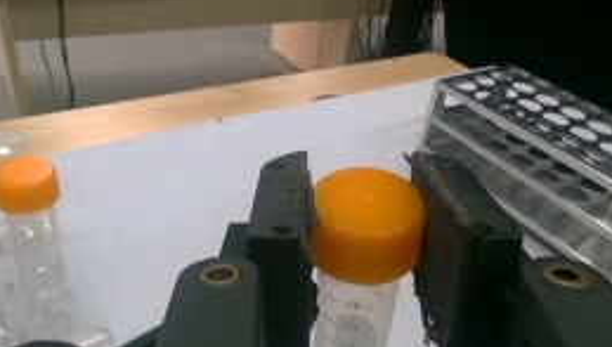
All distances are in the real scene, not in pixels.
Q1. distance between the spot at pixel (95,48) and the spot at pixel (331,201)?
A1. Approx. 2341 millimeters.

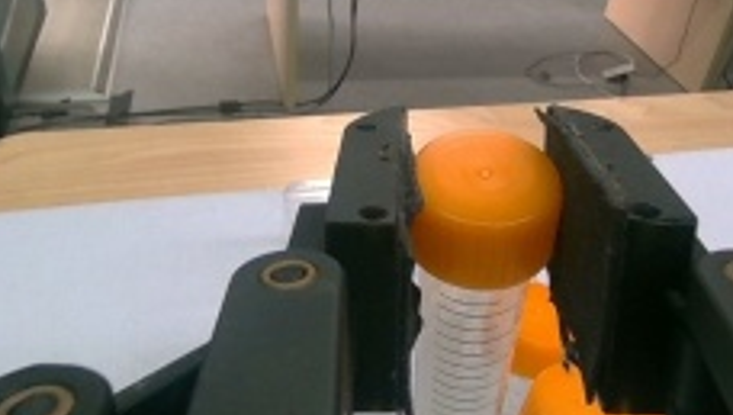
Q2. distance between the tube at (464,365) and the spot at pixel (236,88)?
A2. Approx. 1695 millimeters.

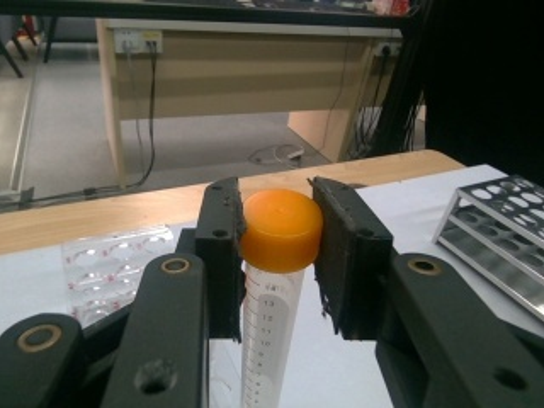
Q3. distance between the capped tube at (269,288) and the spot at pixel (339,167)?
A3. Approx. 522 millimeters.

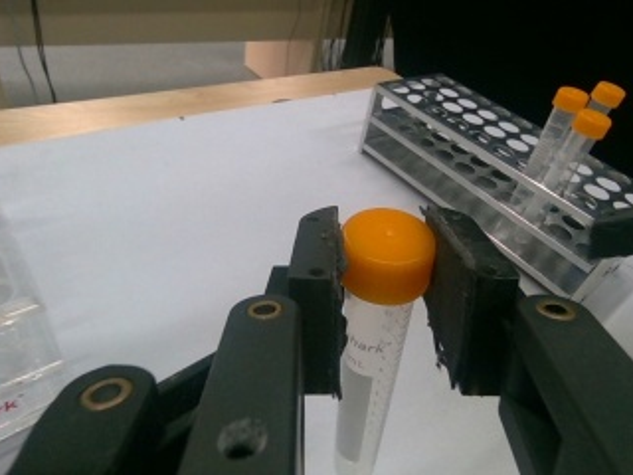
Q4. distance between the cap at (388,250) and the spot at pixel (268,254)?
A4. Approx. 215 millimeters.

